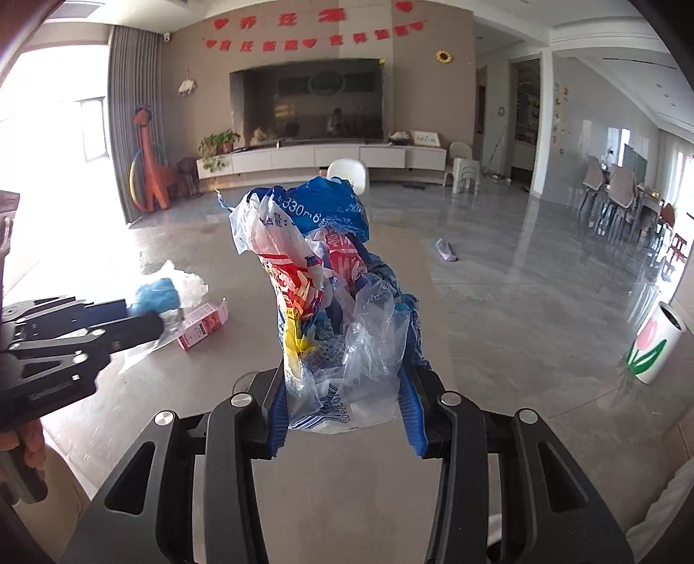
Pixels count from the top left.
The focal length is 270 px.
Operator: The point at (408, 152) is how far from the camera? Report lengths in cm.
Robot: 238.6
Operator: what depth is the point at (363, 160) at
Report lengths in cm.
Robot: 241.9
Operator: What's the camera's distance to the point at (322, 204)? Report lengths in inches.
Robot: 4.7
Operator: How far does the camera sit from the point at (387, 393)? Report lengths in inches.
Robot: 4.0
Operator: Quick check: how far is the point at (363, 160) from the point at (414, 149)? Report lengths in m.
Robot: 0.529
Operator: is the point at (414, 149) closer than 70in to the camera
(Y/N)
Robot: N
